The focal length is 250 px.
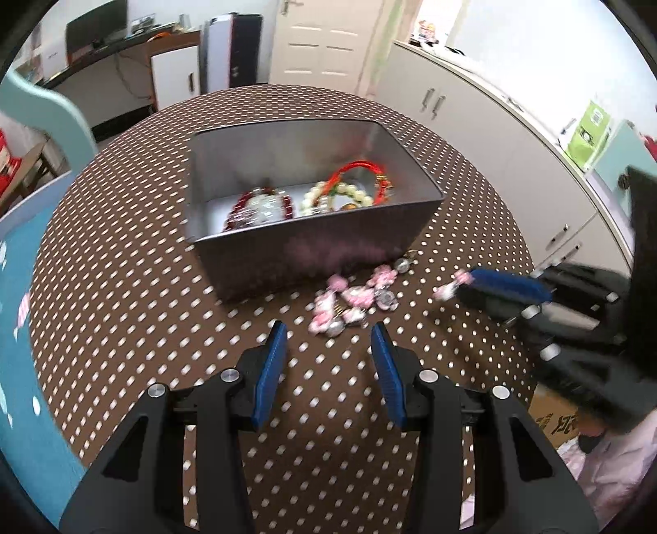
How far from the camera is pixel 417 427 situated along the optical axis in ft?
0.206

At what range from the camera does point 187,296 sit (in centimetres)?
14.5

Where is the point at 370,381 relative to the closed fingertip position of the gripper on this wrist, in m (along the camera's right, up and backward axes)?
(0.026, -0.036, -0.010)

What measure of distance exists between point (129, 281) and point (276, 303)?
11.1cm

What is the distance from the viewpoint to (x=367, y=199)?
207 mm

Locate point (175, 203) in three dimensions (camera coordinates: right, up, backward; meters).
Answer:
(-0.130, 0.052, -0.181)

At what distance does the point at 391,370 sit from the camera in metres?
0.082

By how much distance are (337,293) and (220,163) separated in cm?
12.4

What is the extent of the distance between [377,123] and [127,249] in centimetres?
22.1

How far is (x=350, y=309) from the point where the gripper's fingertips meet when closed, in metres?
0.032

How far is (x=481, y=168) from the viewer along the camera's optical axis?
2.543 feet

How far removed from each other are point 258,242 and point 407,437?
0.467 ft

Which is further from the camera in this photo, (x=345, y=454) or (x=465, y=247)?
(x=465, y=247)

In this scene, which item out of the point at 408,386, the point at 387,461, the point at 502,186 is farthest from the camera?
the point at 502,186

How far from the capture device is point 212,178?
0.542 feet

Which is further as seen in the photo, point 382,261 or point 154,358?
point 382,261

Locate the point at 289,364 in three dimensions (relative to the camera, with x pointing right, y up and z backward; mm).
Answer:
(-23, -58, -138)

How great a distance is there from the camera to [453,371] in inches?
5.99

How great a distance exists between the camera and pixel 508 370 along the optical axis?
0.520 feet

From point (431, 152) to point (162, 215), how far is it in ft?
1.072

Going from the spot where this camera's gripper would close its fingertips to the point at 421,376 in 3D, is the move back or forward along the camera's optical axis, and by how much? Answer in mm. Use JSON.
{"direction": "back", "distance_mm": 57}

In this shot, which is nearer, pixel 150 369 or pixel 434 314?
pixel 150 369

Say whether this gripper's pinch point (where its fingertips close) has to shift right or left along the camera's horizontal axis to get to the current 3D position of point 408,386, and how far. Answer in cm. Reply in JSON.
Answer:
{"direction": "right", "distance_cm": 2.7}

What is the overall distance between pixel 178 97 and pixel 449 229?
1554 millimetres

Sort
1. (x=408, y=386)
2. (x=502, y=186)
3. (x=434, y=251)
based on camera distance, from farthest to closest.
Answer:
(x=502, y=186)
(x=434, y=251)
(x=408, y=386)

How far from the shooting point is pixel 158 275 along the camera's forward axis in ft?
0.483

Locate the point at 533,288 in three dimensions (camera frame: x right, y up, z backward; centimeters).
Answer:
(11.1, -1.3, -10.3)
